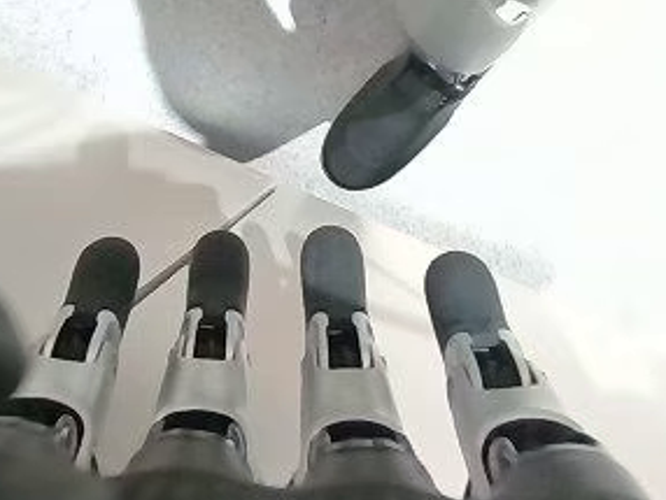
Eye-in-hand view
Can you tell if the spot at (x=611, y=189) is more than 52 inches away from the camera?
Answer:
no
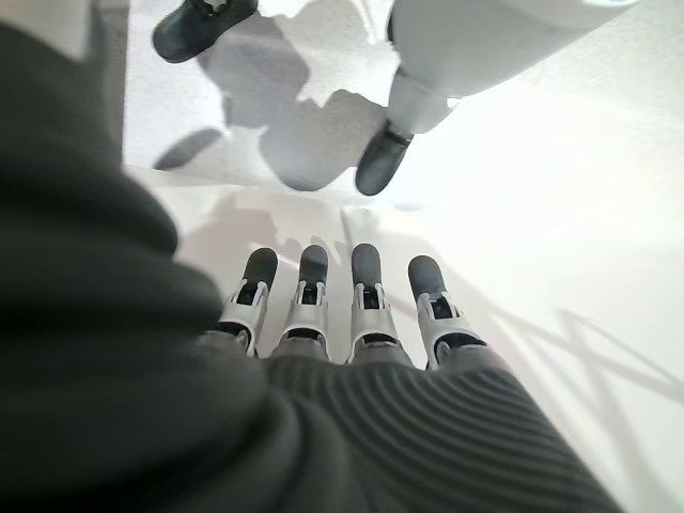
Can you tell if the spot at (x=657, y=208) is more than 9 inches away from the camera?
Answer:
yes
